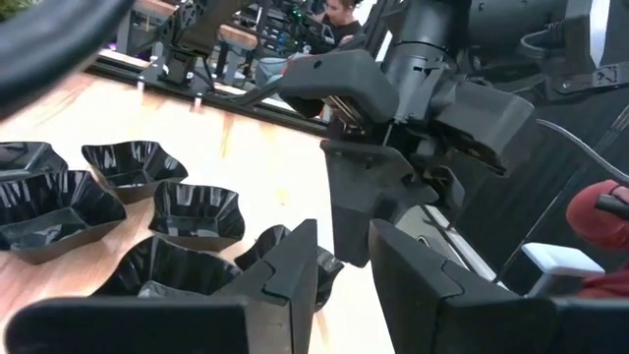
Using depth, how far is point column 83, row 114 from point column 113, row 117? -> Estimated: 1.5 inches.
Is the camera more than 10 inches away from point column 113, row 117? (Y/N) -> Y
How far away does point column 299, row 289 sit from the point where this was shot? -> Depth: 2.7 inches.
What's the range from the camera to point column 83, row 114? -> Estimated at 18.3 inches.
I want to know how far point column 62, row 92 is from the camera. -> The camera is 19.6 inches from point column 62, row 92.
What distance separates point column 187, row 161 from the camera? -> Roughly 18.0 inches from the viewpoint.
